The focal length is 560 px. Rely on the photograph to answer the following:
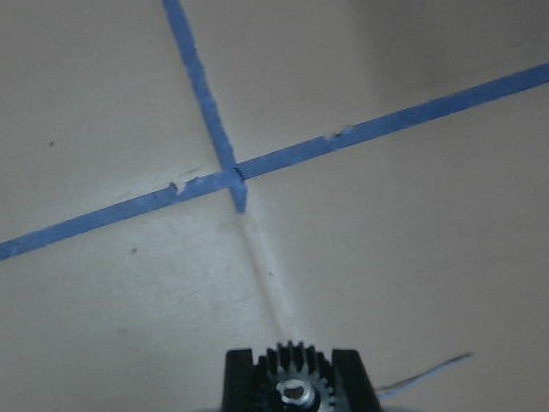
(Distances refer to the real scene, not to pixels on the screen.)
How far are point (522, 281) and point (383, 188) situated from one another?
94 mm

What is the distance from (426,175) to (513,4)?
3.80 inches

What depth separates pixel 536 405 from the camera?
0.34 metres

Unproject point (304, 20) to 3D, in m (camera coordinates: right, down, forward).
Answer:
(0.016, -0.097, 0.290)

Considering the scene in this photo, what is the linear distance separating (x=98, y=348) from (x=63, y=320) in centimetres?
2.7

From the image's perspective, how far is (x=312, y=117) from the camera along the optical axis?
0.991 feet

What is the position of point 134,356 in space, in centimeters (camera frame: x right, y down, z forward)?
(-8.5, 9.1, 34.3)

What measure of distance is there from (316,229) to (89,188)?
131 mm

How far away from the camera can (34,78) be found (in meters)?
0.30

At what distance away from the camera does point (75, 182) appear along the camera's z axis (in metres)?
0.32

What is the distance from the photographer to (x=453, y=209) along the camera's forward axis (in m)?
0.31

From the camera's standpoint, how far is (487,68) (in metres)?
0.29

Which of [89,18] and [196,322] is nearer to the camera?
[89,18]

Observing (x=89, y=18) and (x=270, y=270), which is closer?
(x=89, y=18)

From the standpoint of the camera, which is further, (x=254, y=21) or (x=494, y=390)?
(x=494, y=390)

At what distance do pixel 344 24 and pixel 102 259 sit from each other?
0.19 metres

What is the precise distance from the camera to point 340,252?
12.62 inches

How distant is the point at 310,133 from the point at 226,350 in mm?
139

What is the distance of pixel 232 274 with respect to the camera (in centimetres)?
32.7

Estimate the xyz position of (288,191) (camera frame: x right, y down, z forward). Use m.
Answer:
(0.008, -0.008, 0.313)

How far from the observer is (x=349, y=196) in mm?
312
